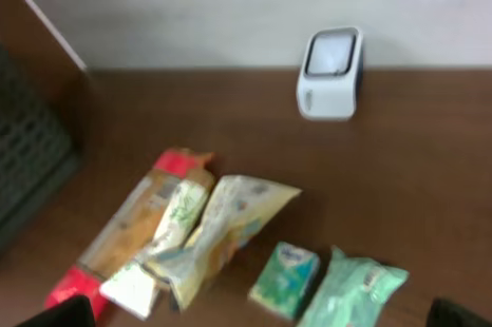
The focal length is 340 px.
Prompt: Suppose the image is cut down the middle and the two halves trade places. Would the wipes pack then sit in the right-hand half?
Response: no

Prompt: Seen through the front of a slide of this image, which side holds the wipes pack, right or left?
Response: right

